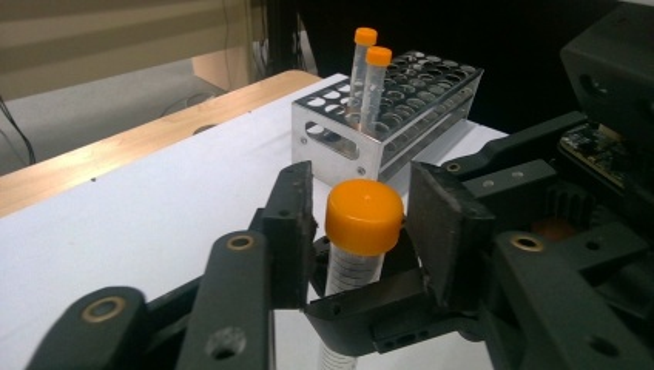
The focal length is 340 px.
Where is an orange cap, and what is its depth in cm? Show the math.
Pixel: (364, 202)
Endpoints: (327, 214), (401, 220)
Apparent size = sqrt((401 - 327)^2 + (220 - 214)^2) = 74 px
Physical size: about 2.1 cm
Distance from the camera = focal length * physical size / apparent size = 340 * 2.1 / 74 = 9.6 cm
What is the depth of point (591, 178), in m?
0.103
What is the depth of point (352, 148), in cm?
31.0
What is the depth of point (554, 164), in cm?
11.9
